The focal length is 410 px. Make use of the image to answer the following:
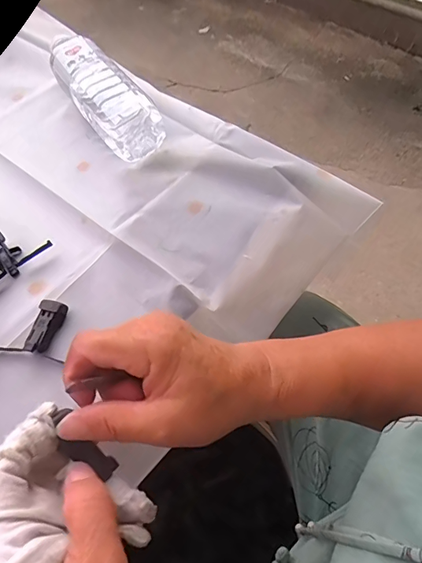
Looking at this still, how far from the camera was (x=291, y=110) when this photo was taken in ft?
4.319

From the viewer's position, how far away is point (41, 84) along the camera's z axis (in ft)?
1.695

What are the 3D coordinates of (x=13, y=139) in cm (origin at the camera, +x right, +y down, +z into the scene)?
(-22.6, -16.2, 46.8)

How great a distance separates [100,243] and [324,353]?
0.758ft

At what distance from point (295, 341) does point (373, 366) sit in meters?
0.052

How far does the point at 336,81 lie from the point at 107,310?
1.380m

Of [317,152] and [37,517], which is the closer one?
[37,517]

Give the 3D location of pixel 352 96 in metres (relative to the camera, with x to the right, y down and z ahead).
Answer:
(0.472, -0.617, 1.367)

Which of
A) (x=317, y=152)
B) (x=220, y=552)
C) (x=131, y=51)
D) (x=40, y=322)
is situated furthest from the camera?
(x=131, y=51)

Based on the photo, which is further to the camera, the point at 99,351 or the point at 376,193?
the point at 376,193

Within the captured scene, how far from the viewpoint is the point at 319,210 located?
1.368 ft

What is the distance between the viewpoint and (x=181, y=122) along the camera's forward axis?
46.9cm

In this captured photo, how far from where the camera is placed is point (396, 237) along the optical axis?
3.351 feet

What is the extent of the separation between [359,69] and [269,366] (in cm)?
148.1

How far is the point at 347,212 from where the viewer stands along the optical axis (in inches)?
16.22

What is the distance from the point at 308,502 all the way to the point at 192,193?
33.2 cm

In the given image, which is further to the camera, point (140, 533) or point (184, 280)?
point (184, 280)

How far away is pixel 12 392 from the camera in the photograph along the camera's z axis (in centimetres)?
32.3

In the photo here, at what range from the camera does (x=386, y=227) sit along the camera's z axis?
3.372 ft

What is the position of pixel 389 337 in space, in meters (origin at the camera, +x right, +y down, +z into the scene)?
(0.126, 0.039, 0.289)

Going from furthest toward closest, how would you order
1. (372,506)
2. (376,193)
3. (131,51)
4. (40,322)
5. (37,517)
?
(131,51) → (376,193) → (40,322) → (372,506) → (37,517)

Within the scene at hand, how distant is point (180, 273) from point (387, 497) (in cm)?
23.0

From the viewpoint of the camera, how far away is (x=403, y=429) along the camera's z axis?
232 millimetres
